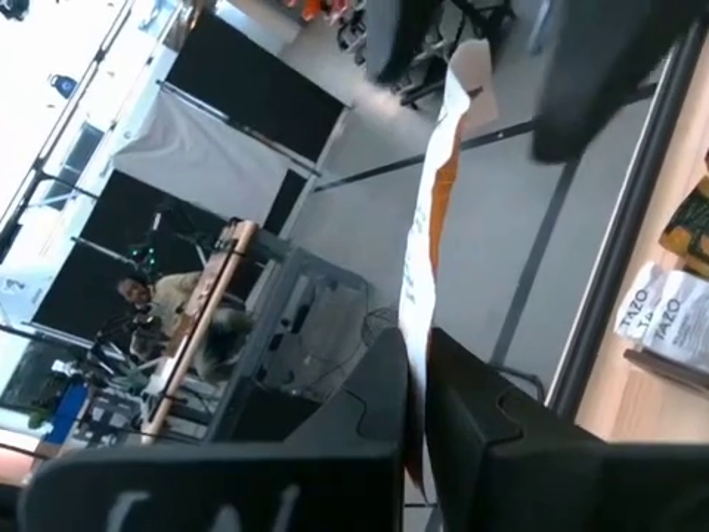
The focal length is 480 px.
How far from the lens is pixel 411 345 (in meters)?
0.092

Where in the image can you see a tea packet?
[427, 222]

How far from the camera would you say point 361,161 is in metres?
4.288

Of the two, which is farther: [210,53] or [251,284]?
[210,53]

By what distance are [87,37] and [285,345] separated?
128.13 inches

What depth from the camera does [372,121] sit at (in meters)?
4.518

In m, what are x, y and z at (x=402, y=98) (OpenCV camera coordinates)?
(0.368, -1.273, 3.630)

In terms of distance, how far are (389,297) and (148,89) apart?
10.170ft

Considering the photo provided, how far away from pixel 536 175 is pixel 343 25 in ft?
5.959

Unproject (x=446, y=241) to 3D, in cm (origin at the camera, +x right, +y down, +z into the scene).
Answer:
(48.4, -12.7, 248.6)

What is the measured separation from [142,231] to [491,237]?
3.198m

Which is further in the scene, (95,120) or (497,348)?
(95,120)

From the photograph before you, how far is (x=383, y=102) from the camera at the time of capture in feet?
14.805

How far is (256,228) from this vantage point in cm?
290.7

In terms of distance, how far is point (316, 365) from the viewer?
299.1 centimetres

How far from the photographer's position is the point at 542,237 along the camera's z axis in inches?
74.02

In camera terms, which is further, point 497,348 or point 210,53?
point 210,53

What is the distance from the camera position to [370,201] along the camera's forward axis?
3671mm
